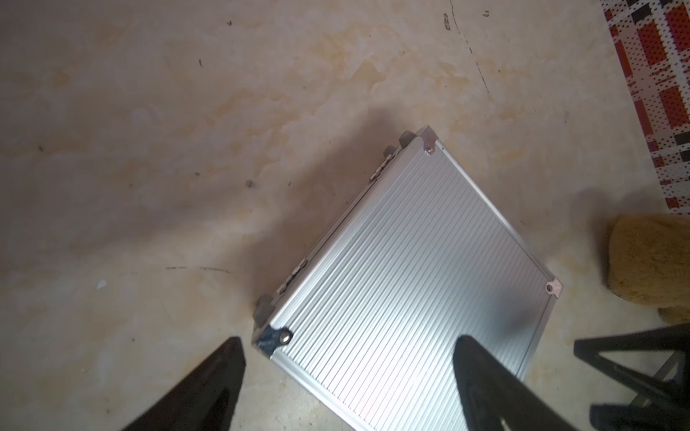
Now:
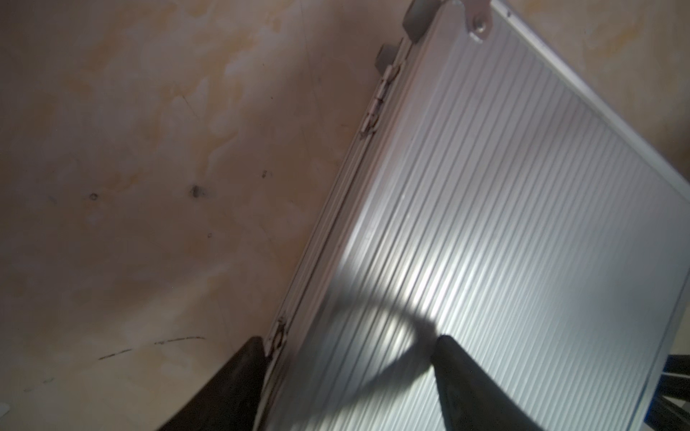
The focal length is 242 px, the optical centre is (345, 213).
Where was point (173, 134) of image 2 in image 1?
[247, 152]
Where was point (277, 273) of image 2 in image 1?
[284, 243]
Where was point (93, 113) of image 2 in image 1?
[211, 134]
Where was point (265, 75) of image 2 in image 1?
[301, 134]
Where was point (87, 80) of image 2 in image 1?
[213, 118]
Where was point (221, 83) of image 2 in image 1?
[278, 133]
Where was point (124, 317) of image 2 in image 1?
[189, 246]
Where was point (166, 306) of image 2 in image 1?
[215, 246]
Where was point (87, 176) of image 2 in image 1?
[197, 163]
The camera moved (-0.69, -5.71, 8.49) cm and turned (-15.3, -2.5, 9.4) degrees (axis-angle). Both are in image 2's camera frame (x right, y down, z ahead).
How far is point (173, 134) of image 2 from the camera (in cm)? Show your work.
Same point in image 1: (247, 152)
Lens distortion: small
With the camera's turn undone = (247, 152) rotated by (15.3, 2.5, -9.4) degrees = (235, 97)
Shift in x = 235 - 173 = 62 px
Pixels from centre = 235 - 345 = -110 px
Depth = (focal length × move right - pixels from centre × move ahead) / shift = (242 × (-0.69) - (-110) × 8.49) / 62 = (-166.98 - (-933.9)) / 62 = 766.92 / 62 = 12.4 cm
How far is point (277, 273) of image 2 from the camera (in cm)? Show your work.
Same point in image 1: (284, 243)
Lens distortion: small
With the camera's turn undone = (284, 243) rotated by (15.3, 2.5, -9.4) degrees = (296, 187)
Shift in y = 187 - 273 = -86 px
Pixels from centre = 187 - 213 = -26 px
Depth = (focal length × move down - pixels from centre × move ahead) / shift = (242 × (-5.71) - (-26) × 8.49) / (-86) = (-1381.82 - (-220.74)) / (-86) = -1161.08 / (-86) = 13.5 cm
